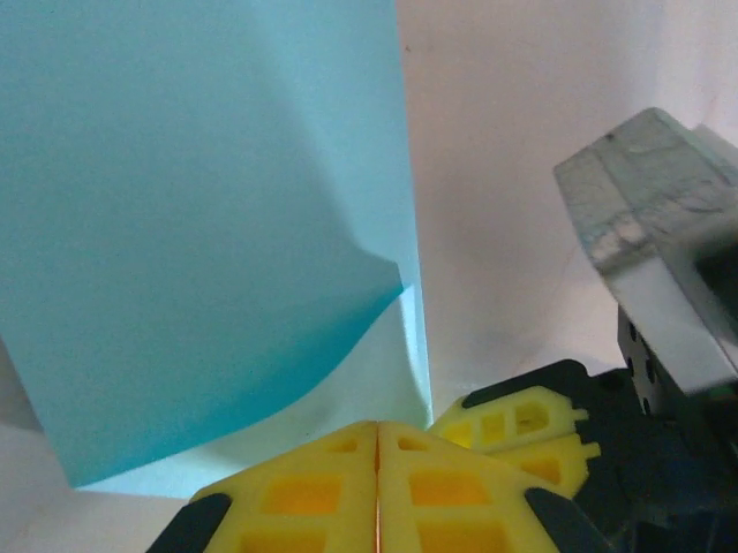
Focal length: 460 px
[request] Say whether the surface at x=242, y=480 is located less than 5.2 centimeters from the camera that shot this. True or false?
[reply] False.
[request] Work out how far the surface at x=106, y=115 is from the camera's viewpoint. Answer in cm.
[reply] 7.8
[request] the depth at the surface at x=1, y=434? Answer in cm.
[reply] 7.6
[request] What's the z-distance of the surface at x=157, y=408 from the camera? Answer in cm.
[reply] 9.2
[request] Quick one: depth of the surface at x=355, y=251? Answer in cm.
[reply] 12.1
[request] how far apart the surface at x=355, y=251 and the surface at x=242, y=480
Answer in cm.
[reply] 6.7
